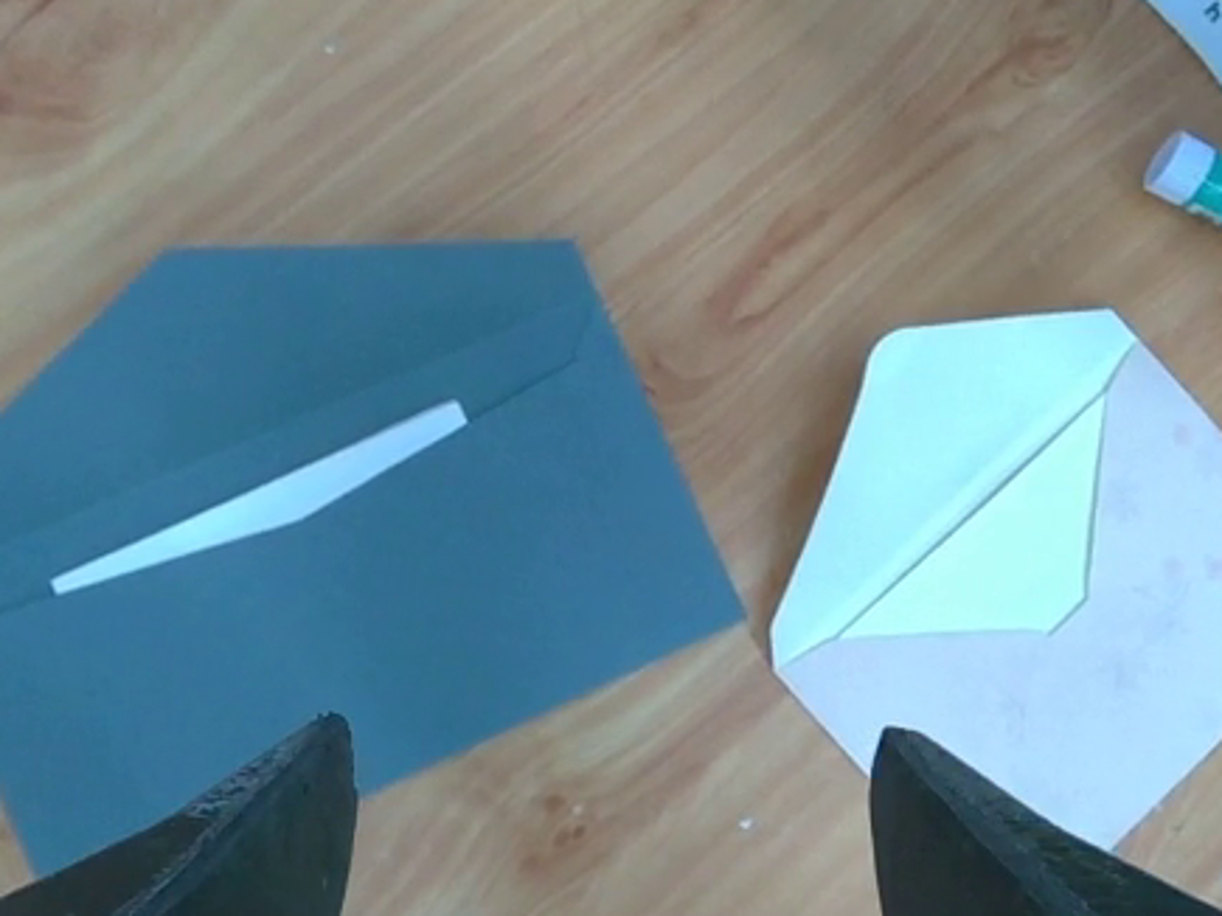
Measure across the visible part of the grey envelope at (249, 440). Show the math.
Actual size ≈ 16.0 cm
Endpoints: (165, 258), (404, 775)
Apparent size = √((404 - 165)² + (775 - 258)²) = 570 px
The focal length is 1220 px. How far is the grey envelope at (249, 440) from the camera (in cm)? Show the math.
Distance from the camera = focal length · actual size / apparent size = 1220 · 16.0 / 570 = 34.2 cm
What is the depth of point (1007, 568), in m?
0.380
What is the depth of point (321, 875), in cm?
13.4
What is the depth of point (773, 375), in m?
0.379
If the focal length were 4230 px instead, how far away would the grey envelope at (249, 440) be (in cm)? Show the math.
Distance from the camera = focal length · actual size / apparent size = 4230 · 16.0 / 570 = 118.7 cm
